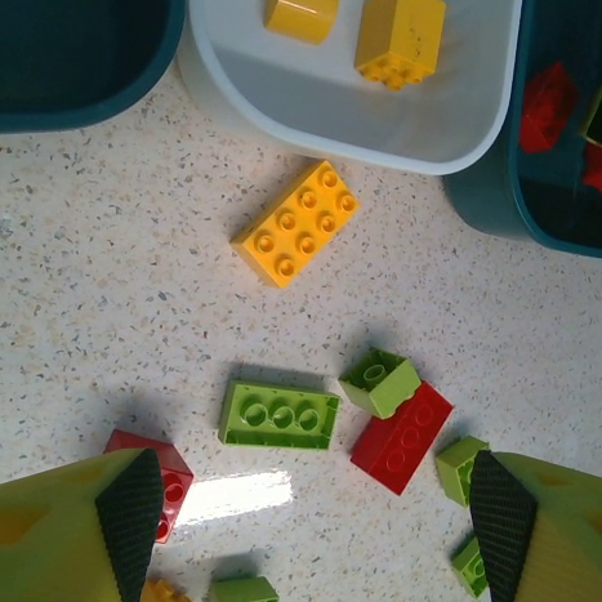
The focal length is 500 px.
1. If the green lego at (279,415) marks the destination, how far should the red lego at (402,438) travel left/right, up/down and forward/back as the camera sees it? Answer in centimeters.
Left by 7.1 centimetres, then up by 1.9 centimetres, then back by 2.3 centimetres
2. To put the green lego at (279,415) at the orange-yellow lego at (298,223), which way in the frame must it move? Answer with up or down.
Up
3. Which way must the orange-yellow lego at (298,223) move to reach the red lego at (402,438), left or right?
Right
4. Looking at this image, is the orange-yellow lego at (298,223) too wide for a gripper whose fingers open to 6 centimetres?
No
